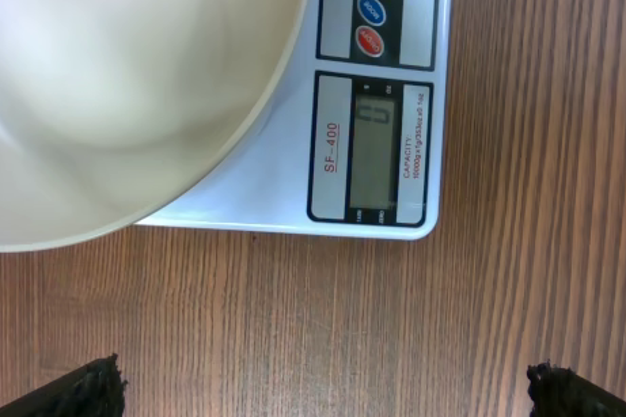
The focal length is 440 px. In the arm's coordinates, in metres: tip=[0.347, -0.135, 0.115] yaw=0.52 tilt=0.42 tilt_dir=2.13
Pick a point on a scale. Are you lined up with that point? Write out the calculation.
Scale: pixel (329, 173)
Where the gripper would land: (340, 288)
Gap right in the picture ≈ -0.005 m
Gap up in the picture ≈ 0.056 m
Picture right, in the arm's axes = (cos(yaw), sin(yaw)) = (cos(0.52), sin(0.52)) = (0.868, 0.497)
Picture up, in the arm's axes = (-sin(yaw), cos(yaw)) = (-0.497, 0.868)
Move = gap right × picture right + gap up × picture up = -0.005 × (0.868, 0.497) + 0.056 × (-0.497, 0.868) = (-0.032, 0.046) m
Target = tip + move = (0.347, -0.135) + (-0.032, 0.046) = (0.315, -0.089) m
Length of the move = √((-0.032)² + 0.046²) = 0.056 m
Lined up (within 0.02 m)? 0.056 ≥ 0.02, so no
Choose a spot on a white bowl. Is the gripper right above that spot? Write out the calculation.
White bowl: pixel (87, 87)
Where the gripper would land: (340, 288)
Gap right in the picture ≈ -0.103 m
Gap up in the picture ≈ 0.089 m
Picture right, in the arm's axes = (cos(yaw), sin(yaw)) = (cos(0.52), sin(0.52)) = (0.868, 0.497)
Picture up, in the arm's axes = (-sin(yaw), cos(yaw)) = (-0.497, 0.868)
Move = gap right × picture right + gap up × picture up = -0.103 × (0.868, 0.497) + 0.089 × (-0.497, 0.868) = (-0.134, 0.026) m
Target = tip + move = (0.347, -0.135) + (-0.134, 0.026) = (0.213, -0.109) m
Length of the move = √((-0.134)² + 0.026²) = 0.136 m
Lined up (within 0.02 m)? 0.136 ≥ 0.02, so no
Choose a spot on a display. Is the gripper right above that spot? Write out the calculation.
Display: pixel (371, 196)
Where the gripper would land: (340, 288)
Gap right in the picture ≈ 0.015 m
Gap up in the picture ≈ 0.046 m
Picture right, in the arm's axes = (cos(yaw), sin(yaw)) = (cos(0.52), sin(0.52)) = (0.868, 0.497)
Picture up, in the arm's axes = (-sin(yaw), cos(yaw)) = (-0.497, 0.868)
Move = gap right × picture right + gap up × picture up = 0.015 × (0.868, 0.497) + 0.046 × (-0.497, 0.868) = (-0.010, 0.047) m
Target = tip + move = (0.347, -0.135) + (-0.010, 0.047) = (0.337, -0.088) m
Length of the move = √((-0.010)² + 0.047²) = 0.048 m
Lined up (within 0.02 m)? 0.048 ≥ 0.02, so no
